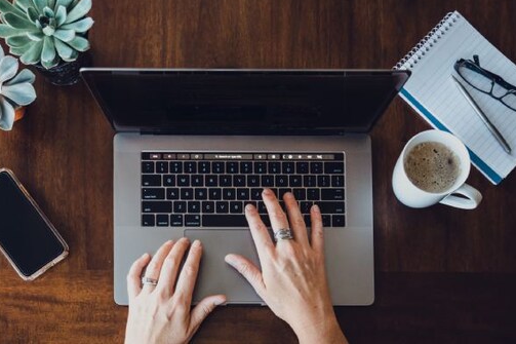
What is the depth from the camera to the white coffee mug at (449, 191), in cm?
94.5
